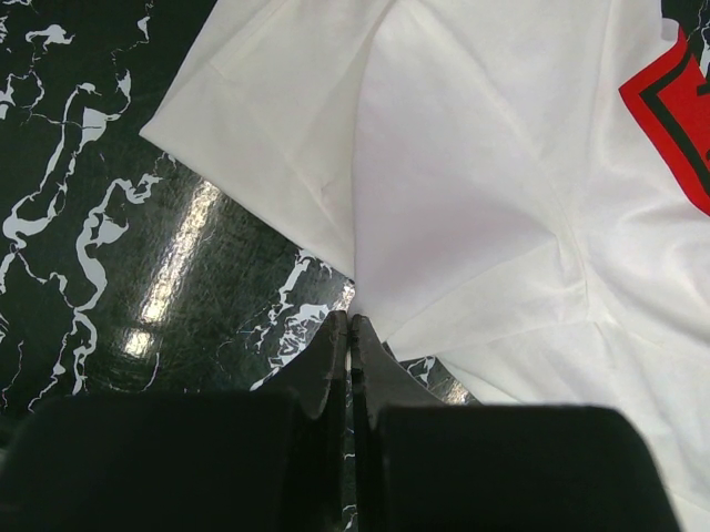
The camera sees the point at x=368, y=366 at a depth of 0.10 m.
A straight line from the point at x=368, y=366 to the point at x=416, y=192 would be 0.19 m long.
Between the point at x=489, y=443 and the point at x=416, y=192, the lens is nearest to the point at x=489, y=443.
